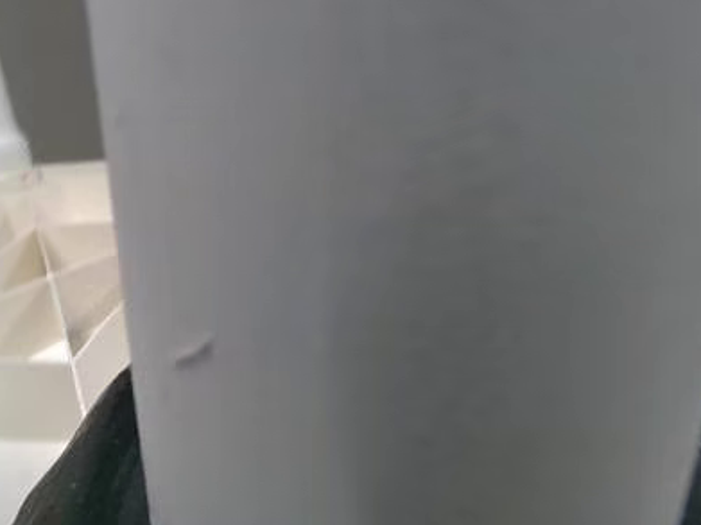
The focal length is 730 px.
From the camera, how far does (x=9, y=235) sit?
0.51 m

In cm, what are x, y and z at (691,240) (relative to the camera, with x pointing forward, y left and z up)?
(5.4, -2.4, 0.2)

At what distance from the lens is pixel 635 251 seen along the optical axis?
0.173 feet

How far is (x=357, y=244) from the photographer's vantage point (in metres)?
0.05

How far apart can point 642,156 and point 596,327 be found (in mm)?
12

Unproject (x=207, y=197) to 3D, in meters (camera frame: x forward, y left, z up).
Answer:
(0.051, 0.010, 0.005)

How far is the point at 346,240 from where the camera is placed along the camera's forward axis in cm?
5.1

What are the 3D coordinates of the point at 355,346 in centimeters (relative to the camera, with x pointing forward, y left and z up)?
(5.3, 0.0, -0.6)

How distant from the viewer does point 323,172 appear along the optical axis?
49 millimetres

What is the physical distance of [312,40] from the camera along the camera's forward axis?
47 millimetres

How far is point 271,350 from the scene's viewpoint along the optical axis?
54 millimetres

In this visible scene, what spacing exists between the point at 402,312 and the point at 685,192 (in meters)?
0.02

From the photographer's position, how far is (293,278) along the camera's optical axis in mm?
52

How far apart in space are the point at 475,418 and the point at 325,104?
26mm

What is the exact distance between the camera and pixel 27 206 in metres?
0.53

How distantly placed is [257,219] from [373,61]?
0.01m
